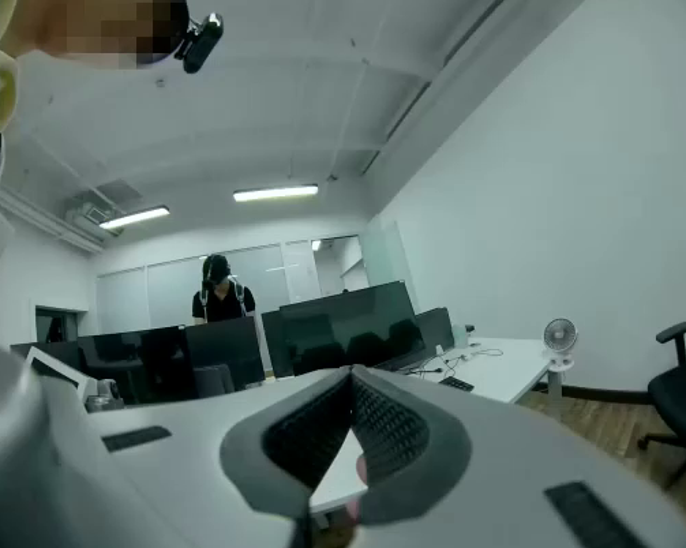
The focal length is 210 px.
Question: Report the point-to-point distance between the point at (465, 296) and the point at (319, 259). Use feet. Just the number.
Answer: 8.9

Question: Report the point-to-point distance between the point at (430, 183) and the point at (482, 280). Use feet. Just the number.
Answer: 4.1

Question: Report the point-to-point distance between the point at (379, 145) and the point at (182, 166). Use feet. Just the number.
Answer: 10.4

